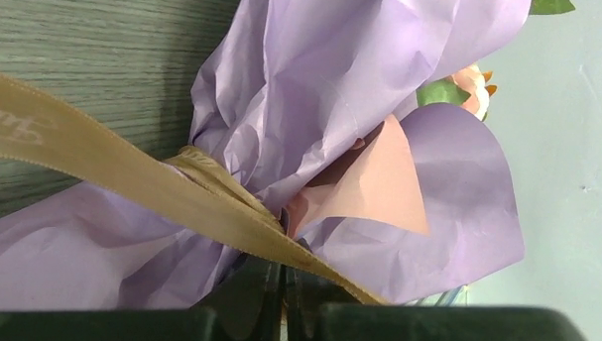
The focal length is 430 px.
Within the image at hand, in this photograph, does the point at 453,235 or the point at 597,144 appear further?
the point at 597,144

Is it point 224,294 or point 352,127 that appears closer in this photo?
point 224,294

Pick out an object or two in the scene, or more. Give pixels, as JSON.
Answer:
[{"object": "ribbon", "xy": [118, 169]}]

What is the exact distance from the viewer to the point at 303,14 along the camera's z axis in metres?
0.156

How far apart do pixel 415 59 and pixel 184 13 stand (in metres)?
0.089

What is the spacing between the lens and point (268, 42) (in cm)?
15.3

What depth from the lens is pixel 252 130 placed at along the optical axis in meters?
0.145

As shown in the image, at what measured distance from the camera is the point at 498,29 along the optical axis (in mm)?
171

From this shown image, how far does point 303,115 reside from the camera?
5.71 inches

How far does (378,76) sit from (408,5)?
2.8 centimetres

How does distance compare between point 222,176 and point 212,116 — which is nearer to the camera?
point 222,176

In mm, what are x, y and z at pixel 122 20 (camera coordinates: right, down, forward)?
(-61, -51, 146)

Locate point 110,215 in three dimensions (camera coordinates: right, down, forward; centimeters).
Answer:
(-5.8, 1.4, 12.8)

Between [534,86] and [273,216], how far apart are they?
471 mm

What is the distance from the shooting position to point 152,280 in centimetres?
13.1

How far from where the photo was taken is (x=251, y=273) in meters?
0.106

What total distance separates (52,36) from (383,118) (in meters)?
0.106

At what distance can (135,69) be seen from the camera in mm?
150
